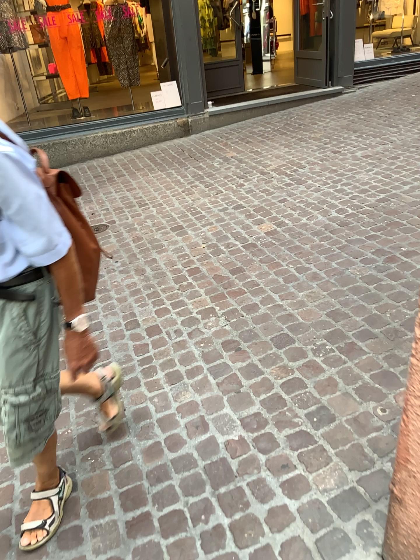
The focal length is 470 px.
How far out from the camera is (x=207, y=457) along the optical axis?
1661mm

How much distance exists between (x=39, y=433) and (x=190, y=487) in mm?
552

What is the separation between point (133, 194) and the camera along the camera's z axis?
438 cm

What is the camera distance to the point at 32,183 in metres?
1.07

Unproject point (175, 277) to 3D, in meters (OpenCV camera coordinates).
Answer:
(-0.21, 0.02, 2.88)

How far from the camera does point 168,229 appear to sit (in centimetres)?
357

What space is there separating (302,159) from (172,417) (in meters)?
3.30

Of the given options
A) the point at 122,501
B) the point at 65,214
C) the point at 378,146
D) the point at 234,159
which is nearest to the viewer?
the point at 65,214

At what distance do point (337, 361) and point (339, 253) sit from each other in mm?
994

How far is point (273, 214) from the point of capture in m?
3.50

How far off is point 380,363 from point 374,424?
0.33 meters

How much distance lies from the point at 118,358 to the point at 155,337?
220 millimetres

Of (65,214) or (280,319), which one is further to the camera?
(280,319)

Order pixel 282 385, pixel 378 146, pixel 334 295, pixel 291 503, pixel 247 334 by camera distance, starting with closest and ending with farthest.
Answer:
pixel 291 503 → pixel 282 385 → pixel 247 334 → pixel 334 295 → pixel 378 146

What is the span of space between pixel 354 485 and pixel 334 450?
140 mm

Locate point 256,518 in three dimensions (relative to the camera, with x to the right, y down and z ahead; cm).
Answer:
(14, 75, 143)

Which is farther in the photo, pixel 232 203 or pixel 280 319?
pixel 232 203

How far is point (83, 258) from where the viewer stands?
1279 mm

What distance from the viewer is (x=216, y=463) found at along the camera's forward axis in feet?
5.35

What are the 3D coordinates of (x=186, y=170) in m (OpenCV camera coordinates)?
(-0.24, -1.06, 4.79)

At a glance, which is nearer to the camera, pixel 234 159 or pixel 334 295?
pixel 334 295

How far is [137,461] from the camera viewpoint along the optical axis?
1689mm

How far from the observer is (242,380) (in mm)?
1978
